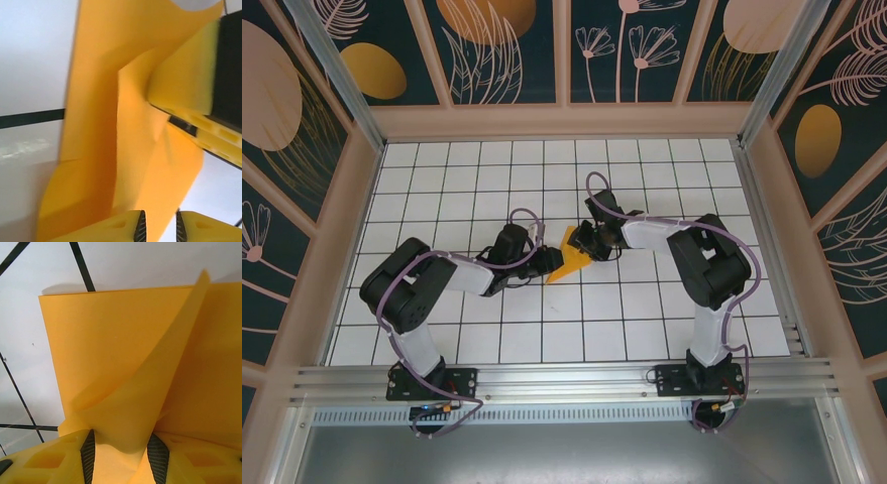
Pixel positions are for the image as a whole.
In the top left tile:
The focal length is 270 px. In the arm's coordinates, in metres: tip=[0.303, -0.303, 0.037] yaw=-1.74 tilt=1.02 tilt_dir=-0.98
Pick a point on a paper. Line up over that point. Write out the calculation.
Paper: pixel (105, 97)
Where the gripper would land: (108, 213)
Error right in the picture ≈ -0.004 m
Error up in the picture ≈ 0.049 m
Picture right, in the arm's axes = (cos(yaw), sin(yaw)) = (cos(-1.74), sin(-1.74)) = (-0.168, -0.986)
Picture up, in the arm's axes = (-sin(yaw), cos(yaw)) = (0.986, -0.168)
Move = error right × picture right + error up × picture up = -0.004 × (-0.168, -0.986) + 0.049 × (0.986, -0.168) = (0.049, -0.004) m
Goal = tip + move = (0.303, -0.303) + (0.049, -0.004) = (0.352, -0.307) m
Length of the move = √(0.049² + (-0.004)²) = 0.049 m
Lined up before moving (within 0.02 m)? 0.049 ≥ 0.02, so no
